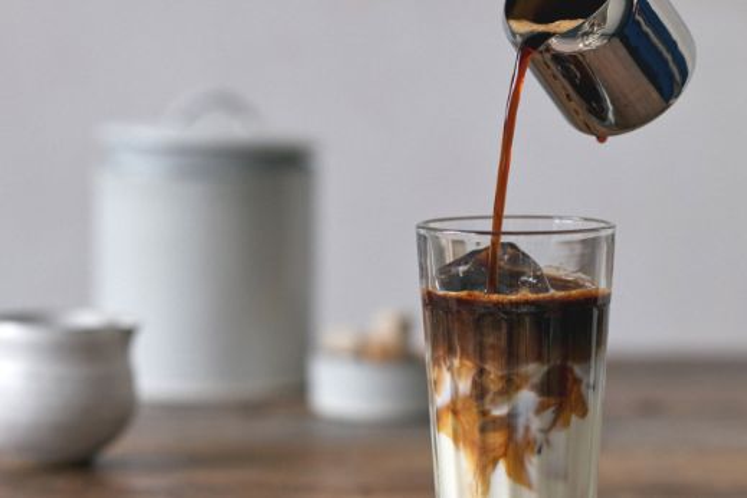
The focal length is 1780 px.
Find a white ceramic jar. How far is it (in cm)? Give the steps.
Position in the image: (207, 252)
Endpoints: (187, 105), (231, 399)
Apparent size = sqrt((231 - 187)^2 + (399 - 105)^2) = 297 px
Actual size: about 18.4 cm
Distance = focal length * actual size / apparent size = 1780 * 18.4 / 297 = 110.3 cm
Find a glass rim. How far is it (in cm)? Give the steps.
Position in the image: (524, 232)
Endpoints: (416, 225), (613, 225)
Apparent size = 613 - 416 = 197 px
Actual size: about 8.1 cm
Distance = focal length * actual size / apparent size = 1780 * 8.1 / 197 = 73.2 cm
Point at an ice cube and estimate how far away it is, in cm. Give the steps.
Position in the image: (507, 272)
Endpoints: (436, 272), (541, 272)
Apparent size = 541 - 436 = 105 px
Actual size: about 4.2 cm
Distance = focal length * actual size / apparent size = 1780 * 4.2 / 105 = 71.2 cm
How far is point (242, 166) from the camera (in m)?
1.10
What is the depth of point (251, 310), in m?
1.11
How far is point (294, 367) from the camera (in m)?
1.13
